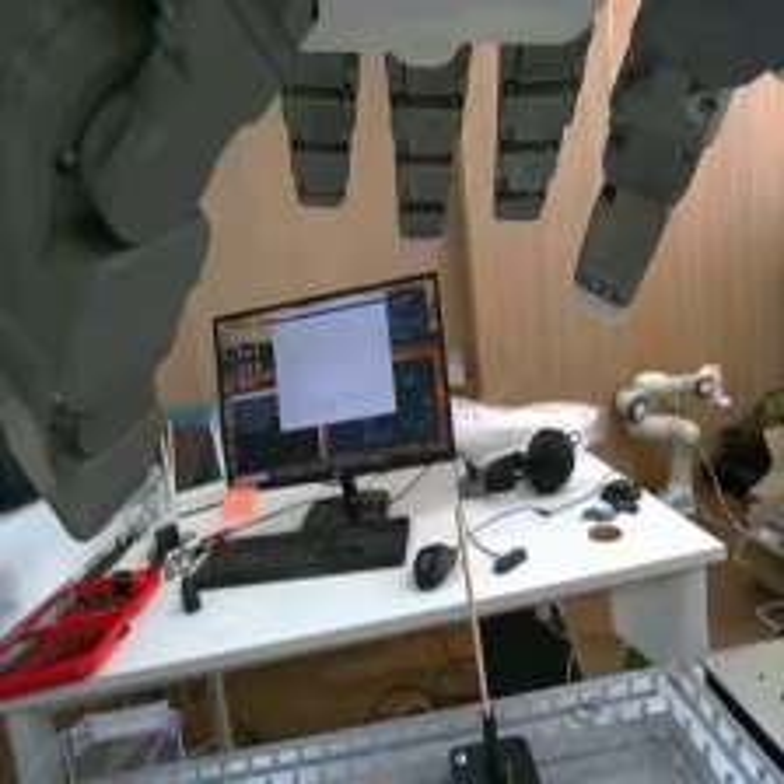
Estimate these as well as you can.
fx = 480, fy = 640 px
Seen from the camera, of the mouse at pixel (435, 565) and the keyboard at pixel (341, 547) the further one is the keyboard.
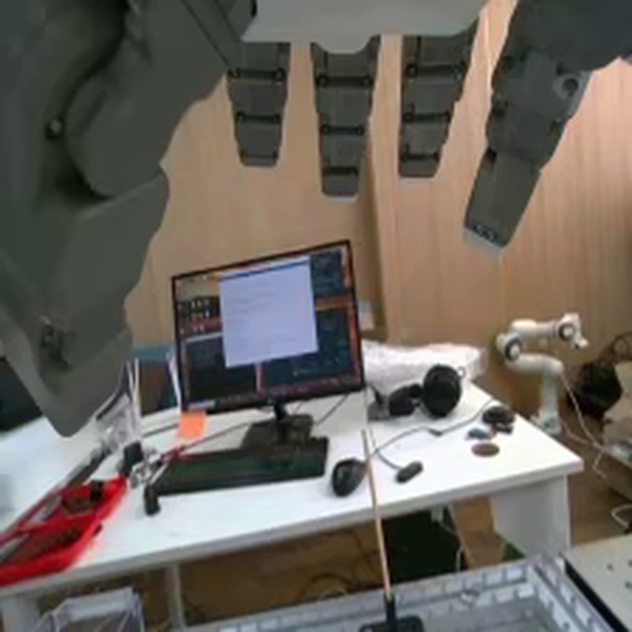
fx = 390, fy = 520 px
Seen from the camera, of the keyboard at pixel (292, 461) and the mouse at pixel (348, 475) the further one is the keyboard.
